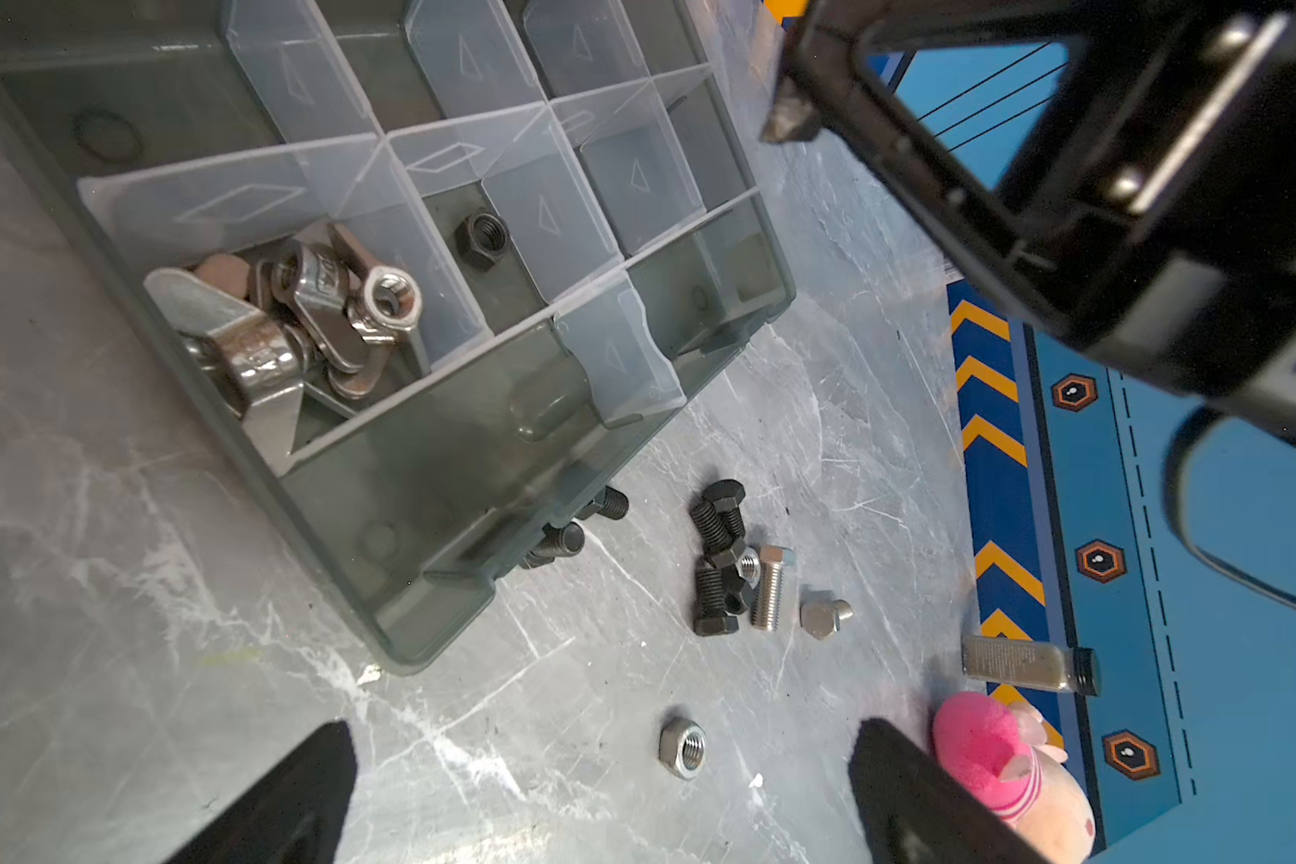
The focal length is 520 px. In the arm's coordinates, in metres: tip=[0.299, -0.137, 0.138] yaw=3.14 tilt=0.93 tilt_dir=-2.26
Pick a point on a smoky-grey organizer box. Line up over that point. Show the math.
Smoky-grey organizer box: pixel (225, 124)
Spot straight below the gripper: (371, 664)
Offset right in the picture: about -0.063 m
Offset up in the picture: about 0.171 m
Picture right, in the arm's axes = (cos(yaw), sin(yaw)) = (cos(3.14), sin(3.14)) = (-1.000, 0.002)
Picture up, in the arm's axes = (-sin(yaw), cos(yaw)) = (-0.002, -1.000)
Move = offset right * picture right + offset up * picture up = -0.063 * (-1.000, 0.002) + 0.171 * (-0.002, -1.000) = (0.063, -0.171) m
New position = tip + move = (0.299, -0.137) + (0.063, -0.171) = (0.362, -0.308) m
Distance to move = sqrt(0.063^2 + (-0.171)^2) = 0.182 m
Already lined up (within 0.02 m)? 0.182 >= 0.02, so no
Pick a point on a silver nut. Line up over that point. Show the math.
Silver nut: pixel (683, 742)
Spot straight below the gripper: (371, 664)
Offset right in the picture: about 0.153 m
Offset up in the picture: about -0.051 m
Picture right, in the arm's axes = (cos(yaw), sin(yaw)) = (cos(3.14), sin(3.14)) = (-1.000, 0.002)
Picture up, in the arm's axes = (-sin(yaw), cos(yaw)) = (-0.002, -1.000)
Move = offset right * picture right + offset up * picture up = 0.153 * (-1.000, 0.002) + (-0.051) * (-0.002, -1.000) = (-0.153, 0.051) m
New position = tip + move = (0.299, -0.137) + (-0.153, 0.051) = (0.146, -0.086) m
Distance to move = sqrt((-0.153)^2 + 0.051^2) = 0.161 m
Already lined up (within 0.02 m)? 0.161 >= 0.02, so no
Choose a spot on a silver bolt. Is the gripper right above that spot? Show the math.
Silver bolt: pixel (776, 558)
Spot straight below the gripper: (371, 664)
Offset right in the picture: about 0.232 m
Offset up in the picture: about 0.036 m
Picture right, in the arm's axes = (cos(yaw), sin(yaw)) = (cos(3.14), sin(3.14)) = (-1.000, 0.002)
Picture up, in the arm's axes = (-sin(yaw), cos(yaw)) = (-0.002, -1.000)
Move = offset right * picture right + offset up * picture up = 0.232 * (-1.000, 0.002) + 0.036 * (-0.002, -1.000) = (-0.232, -0.036) m
New position = tip + move = (0.299, -0.137) + (-0.232, -0.036) = (0.067, -0.173) m
Distance to move = sqrt((-0.232)^2 + (-0.036)^2) = 0.235 m
Lined up (within 0.02 m)? 0.235 >= 0.02, so no
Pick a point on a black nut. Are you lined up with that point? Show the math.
Black nut: pixel (482, 236)
Spot straight below the gripper: (371, 664)
Offset right in the picture: about 0.030 m
Offset up in the picture: about 0.167 m
Picture right, in the arm's axes = (cos(yaw), sin(yaw)) = (cos(3.14), sin(3.14)) = (-1.000, 0.002)
Picture up, in the arm's axes = (-sin(yaw), cos(yaw)) = (-0.002, -1.000)
Move = offset right * picture right + offset up * picture up = 0.030 * (-1.000, 0.002) + 0.167 * (-0.002, -1.000) = (-0.030, -0.167) m
New position = tip + move = (0.299, -0.137) + (-0.030, -0.167) = (0.269, -0.304) m
Distance to move = sqrt((-0.030)^2 + (-0.167)^2) = 0.170 m
Lined up (within 0.02 m)? 0.170 >= 0.02, so no
